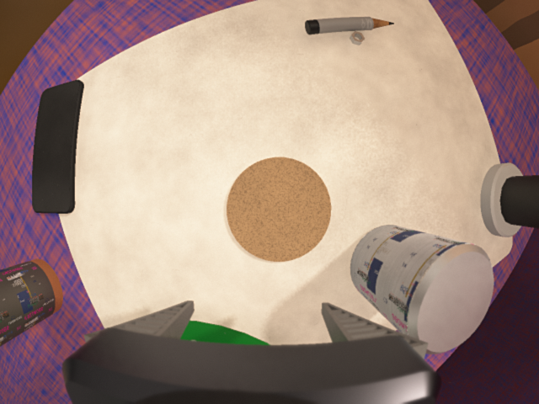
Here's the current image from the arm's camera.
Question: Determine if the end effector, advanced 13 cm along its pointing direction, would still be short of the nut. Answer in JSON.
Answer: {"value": false}

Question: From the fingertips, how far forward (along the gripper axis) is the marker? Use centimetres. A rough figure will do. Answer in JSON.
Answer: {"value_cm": 7}

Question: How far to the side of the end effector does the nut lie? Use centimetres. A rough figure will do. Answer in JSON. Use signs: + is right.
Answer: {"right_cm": 10}

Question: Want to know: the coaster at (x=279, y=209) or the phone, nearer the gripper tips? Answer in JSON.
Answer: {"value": "coaster"}

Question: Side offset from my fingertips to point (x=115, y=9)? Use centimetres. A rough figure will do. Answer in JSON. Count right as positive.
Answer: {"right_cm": -17}

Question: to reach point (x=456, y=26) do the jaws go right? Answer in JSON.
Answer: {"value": true}

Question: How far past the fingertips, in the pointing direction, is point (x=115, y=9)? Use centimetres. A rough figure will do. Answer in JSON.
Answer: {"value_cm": 7}

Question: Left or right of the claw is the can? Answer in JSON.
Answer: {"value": "right"}

